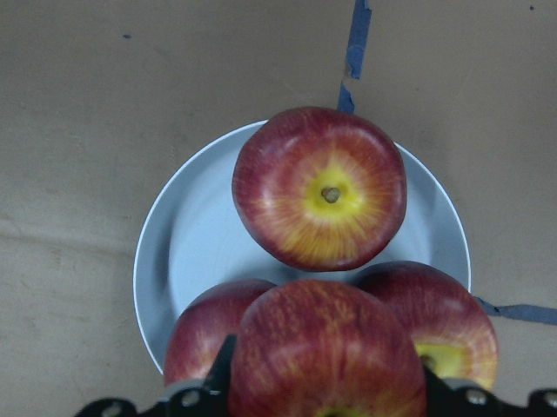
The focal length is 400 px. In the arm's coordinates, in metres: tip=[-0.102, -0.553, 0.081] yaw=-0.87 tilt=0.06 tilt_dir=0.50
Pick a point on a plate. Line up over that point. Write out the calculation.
Plate: at (196, 245)
Going straight down, the gripper lands at: (299, 302)
Gap right in the picture ≈ -0.060 m
Gap up in the picture ≈ 0.036 m
Picture right, in the arm's axes = (cos(yaw), sin(yaw)) = (cos(-0.87), sin(-0.87)) = (0.645, -0.764)
Picture up, in the arm's axes = (-sin(yaw), cos(yaw)) = (0.764, 0.645)
Move = gap right * picture right + gap up * picture up = -0.060 * (0.645, -0.764) + 0.036 * (0.764, 0.645) = (-0.011, 0.069) m
Target = tip + move = (-0.102, -0.553) + (-0.011, 0.069) = (-0.113, -0.484) m
Length of the move = sqrt((-0.011)^2 + 0.069^2) = 0.070 m
Already lined up (within 0.02 m)? 0.070 >= 0.02, so no
